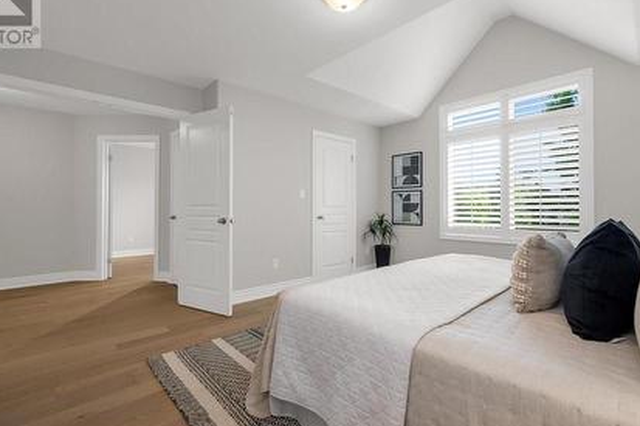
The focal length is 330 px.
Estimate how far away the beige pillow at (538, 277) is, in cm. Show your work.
Endpoints: (550, 232), (524, 312)
Real size ~ 35.3 cm
Size in pixels = sqrt((550 - 524)**2 + (312 - 232)**2) = 84 px
Distance from the camera = focal length * real size / size in pixels = 330 * 35.3 / 84 = 138.7 cm
